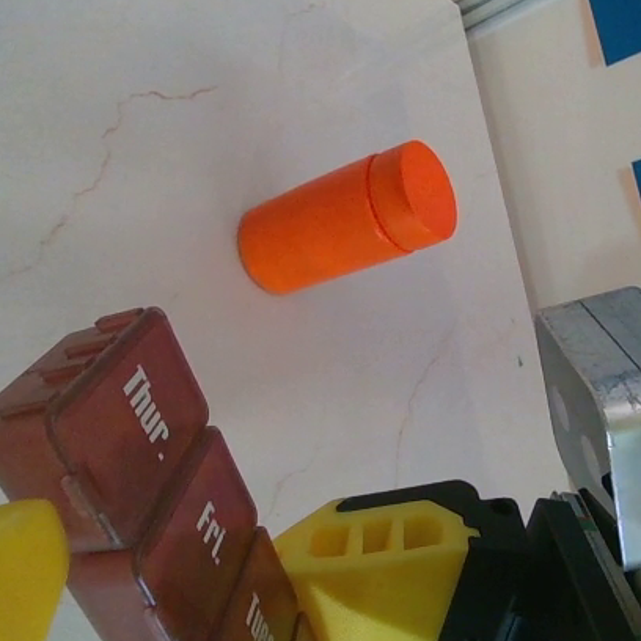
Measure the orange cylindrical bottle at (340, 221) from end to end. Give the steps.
Physical span: about 11.9 cm
Edge pixels: (239, 256), (451, 183)
Apparent span = sqrt((451 - 239)^2 + (256 - 183)^2) = 224 px
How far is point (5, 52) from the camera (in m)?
0.254
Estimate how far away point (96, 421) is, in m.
0.094
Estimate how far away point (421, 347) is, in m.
0.466
